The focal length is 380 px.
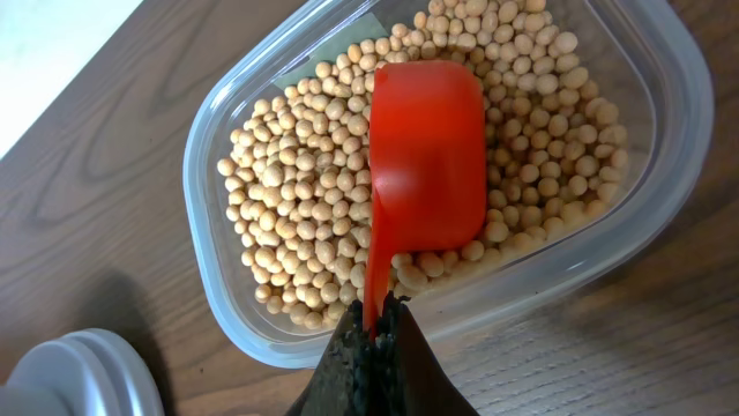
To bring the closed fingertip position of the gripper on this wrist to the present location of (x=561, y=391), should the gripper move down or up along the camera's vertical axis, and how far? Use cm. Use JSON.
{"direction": "down", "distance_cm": 3.8}

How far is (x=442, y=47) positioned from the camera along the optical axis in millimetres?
137

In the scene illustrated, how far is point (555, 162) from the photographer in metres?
0.12

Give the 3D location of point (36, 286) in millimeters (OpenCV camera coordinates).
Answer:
(-305, 74, 343)

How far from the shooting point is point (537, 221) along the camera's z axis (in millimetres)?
123

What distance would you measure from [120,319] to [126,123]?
15.9 centimetres

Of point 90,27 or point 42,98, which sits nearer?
point 90,27

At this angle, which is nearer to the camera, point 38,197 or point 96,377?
point 96,377

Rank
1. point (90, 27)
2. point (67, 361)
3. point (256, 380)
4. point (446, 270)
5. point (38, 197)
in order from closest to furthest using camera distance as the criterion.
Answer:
1. point (446, 270)
2. point (256, 380)
3. point (67, 361)
4. point (90, 27)
5. point (38, 197)

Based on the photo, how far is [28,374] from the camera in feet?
0.81

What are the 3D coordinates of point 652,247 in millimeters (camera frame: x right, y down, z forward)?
(107, 16, 139)

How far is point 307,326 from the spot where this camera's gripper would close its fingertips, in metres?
0.04

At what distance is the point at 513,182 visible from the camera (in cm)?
12.9

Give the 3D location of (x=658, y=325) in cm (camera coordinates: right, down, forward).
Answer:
(10.7, 4.4, 13.5)

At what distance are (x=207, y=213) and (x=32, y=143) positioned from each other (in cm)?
37.2

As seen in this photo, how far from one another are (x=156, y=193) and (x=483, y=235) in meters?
0.25

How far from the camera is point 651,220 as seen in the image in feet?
0.28

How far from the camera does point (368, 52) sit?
143mm

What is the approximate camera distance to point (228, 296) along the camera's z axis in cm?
13.6

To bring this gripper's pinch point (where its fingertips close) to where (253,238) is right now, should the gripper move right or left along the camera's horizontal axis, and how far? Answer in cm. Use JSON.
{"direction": "left", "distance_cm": 4.4}

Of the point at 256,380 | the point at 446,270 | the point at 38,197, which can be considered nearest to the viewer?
the point at 446,270

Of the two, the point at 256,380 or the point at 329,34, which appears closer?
the point at 329,34

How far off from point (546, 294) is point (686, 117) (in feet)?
0.17

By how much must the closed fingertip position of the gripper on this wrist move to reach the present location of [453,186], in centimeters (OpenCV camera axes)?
(2.5, -4.0, 1.1)

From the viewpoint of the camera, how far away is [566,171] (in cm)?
12.2

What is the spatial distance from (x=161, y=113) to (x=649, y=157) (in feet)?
1.02

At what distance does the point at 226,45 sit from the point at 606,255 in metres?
0.27
